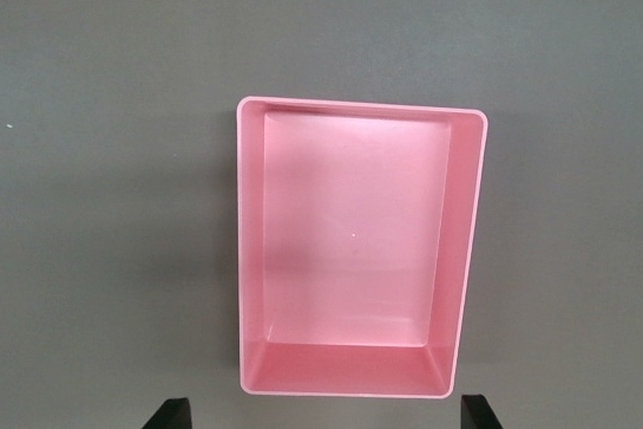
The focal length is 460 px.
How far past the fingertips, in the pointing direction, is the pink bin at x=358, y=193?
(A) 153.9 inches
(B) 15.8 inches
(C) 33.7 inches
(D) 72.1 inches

B

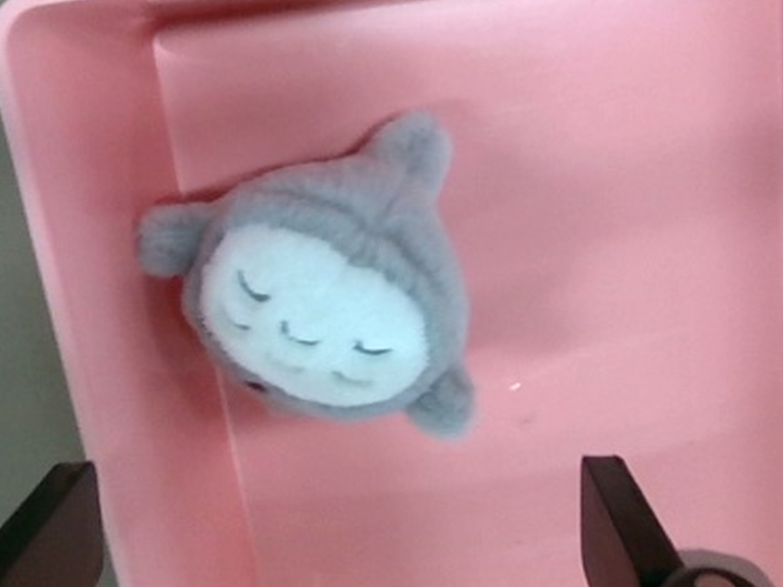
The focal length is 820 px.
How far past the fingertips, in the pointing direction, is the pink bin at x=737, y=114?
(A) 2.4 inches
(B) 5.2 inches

B

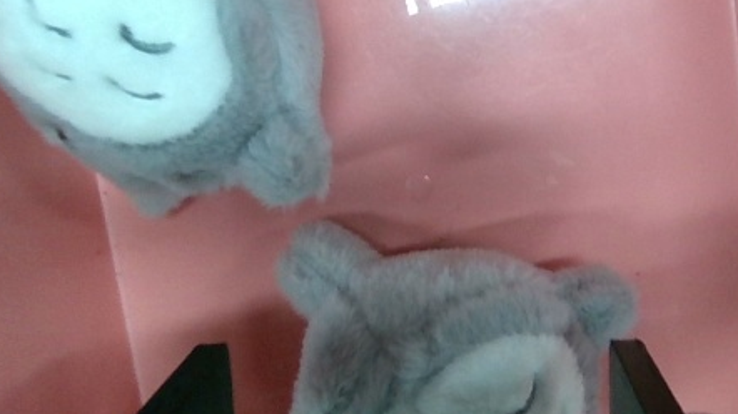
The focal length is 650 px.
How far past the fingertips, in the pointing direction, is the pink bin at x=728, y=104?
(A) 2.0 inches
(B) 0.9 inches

A

